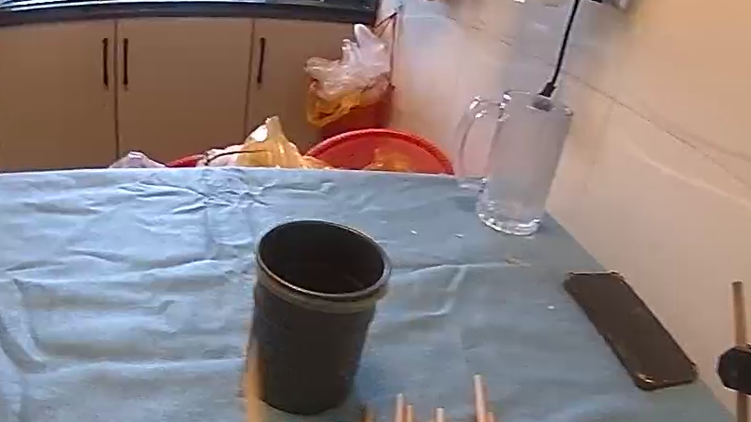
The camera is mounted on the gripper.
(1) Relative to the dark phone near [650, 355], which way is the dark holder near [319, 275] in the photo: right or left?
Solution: left
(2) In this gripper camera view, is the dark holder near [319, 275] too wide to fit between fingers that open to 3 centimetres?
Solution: yes
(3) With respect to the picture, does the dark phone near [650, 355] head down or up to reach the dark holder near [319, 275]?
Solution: up
